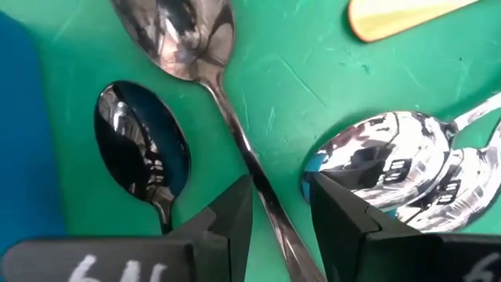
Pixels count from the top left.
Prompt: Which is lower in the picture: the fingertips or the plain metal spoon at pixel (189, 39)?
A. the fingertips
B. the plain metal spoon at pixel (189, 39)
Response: A

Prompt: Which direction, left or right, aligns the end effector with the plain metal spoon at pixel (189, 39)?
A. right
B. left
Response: B

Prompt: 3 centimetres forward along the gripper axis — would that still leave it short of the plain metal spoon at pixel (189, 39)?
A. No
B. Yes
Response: A

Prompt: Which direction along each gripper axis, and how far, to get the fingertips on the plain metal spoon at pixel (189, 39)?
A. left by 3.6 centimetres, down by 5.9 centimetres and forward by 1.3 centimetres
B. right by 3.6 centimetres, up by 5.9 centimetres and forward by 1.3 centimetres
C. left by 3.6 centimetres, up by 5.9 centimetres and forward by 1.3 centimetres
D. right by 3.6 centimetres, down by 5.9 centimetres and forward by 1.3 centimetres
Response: C

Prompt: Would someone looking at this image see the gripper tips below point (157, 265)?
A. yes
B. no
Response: B

